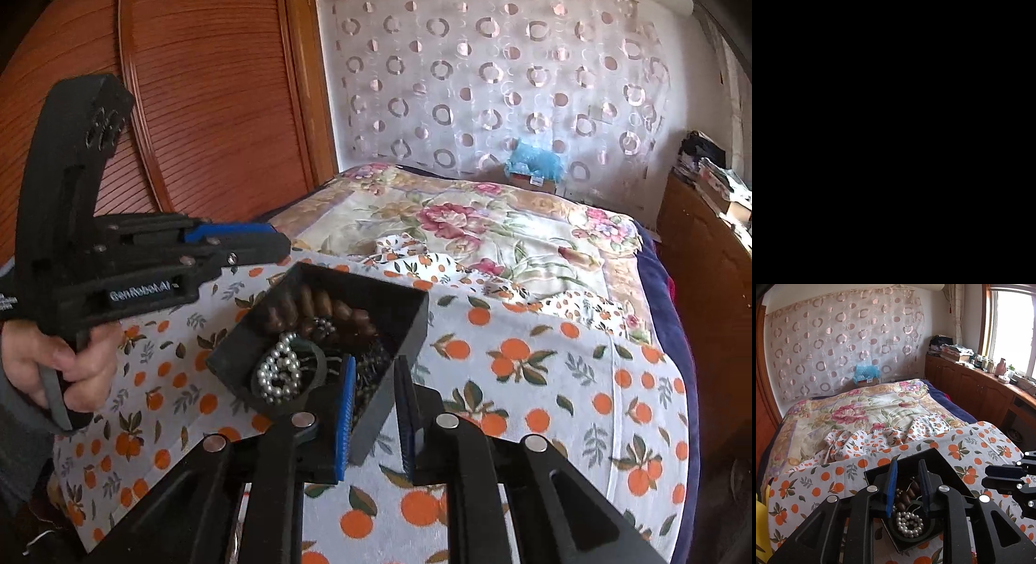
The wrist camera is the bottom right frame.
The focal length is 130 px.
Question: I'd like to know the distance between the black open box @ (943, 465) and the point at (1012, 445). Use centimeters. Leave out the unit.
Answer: 29.0

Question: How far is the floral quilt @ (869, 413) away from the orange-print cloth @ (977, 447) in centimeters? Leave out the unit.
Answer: 77.5

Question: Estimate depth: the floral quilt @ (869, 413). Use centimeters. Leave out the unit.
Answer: 94.2

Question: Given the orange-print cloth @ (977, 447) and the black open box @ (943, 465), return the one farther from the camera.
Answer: orange-print cloth

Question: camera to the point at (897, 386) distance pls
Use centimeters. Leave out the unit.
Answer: 128.9

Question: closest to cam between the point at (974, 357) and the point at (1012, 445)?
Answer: point at (1012, 445)

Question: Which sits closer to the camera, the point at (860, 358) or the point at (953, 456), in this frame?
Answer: point at (953, 456)

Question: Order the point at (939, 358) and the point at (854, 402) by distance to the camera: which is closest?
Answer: point at (854, 402)

